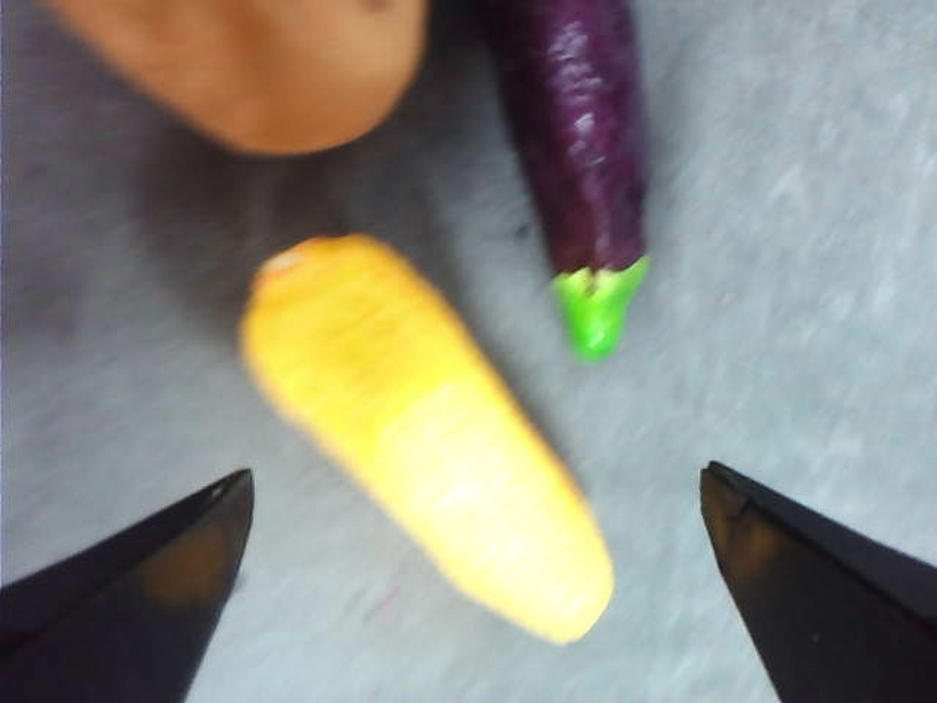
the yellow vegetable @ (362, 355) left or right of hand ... left
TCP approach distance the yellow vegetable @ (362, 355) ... 2.0 cm
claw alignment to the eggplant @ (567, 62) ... right by 2.1 cm / up by 8.1 cm
